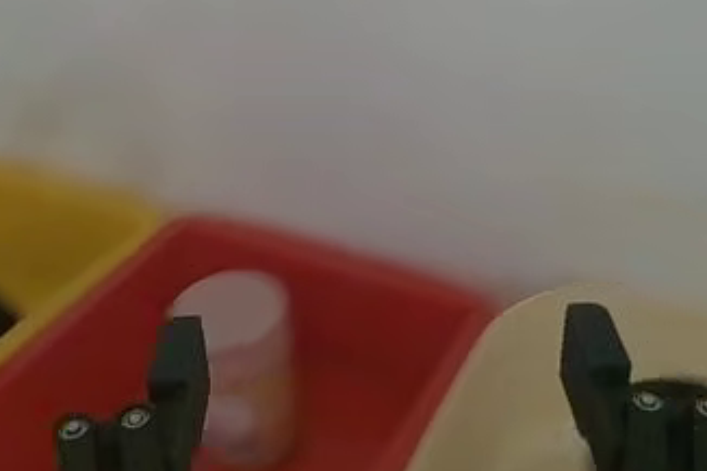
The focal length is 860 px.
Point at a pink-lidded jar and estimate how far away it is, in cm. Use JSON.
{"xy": [243, 304], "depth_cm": 36.5}
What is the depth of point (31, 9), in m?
0.458
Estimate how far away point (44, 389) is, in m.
0.371
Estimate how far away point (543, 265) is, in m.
0.392
